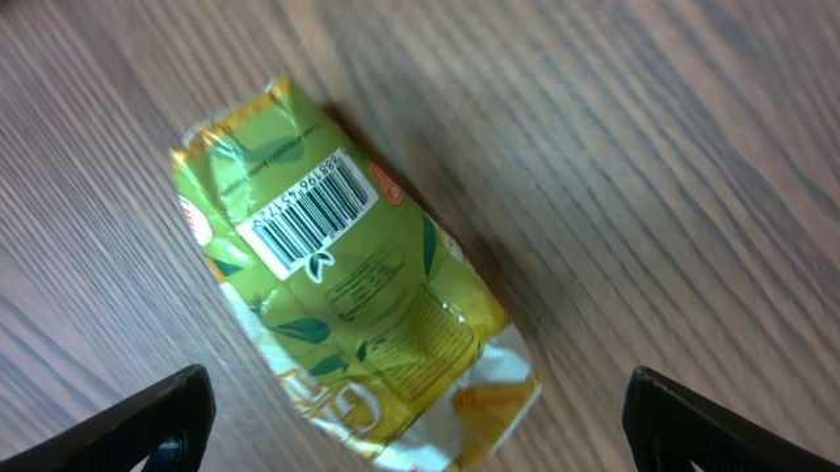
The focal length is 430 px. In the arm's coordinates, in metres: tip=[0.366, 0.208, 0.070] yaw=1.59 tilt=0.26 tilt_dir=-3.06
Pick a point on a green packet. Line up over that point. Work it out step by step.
Green packet: at (372, 316)
Going straight down, the gripper lands at: (418, 332)
Error right in the image ≈ -0.014 m
Error up in the image ≈ 0.005 m
Image right, in the arm's axes = (cos(yaw), sin(yaw)) = (cos(1.59), sin(1.59)) = (-0.019, 1.000)
Image up, in the arm's axes = (-sin(yaw), cos(yaw)) = (-1.000, -0.019)
Move = error right × image right + error up × image up = -0.014 × (-0.019, 1.000) + 0.005 × (-1.000, -0.019) = (-0.005, -0.014) m
Goal = tip + move = (0.366, 0.208) + (-0.005, -0.014) = (0.361, 0.194) m
Length of the move = √((-0.005)² + (-0.014)²) = 0.015 m
Already lined up (within 0.02 m)? 0.015 < 0.02, so yes
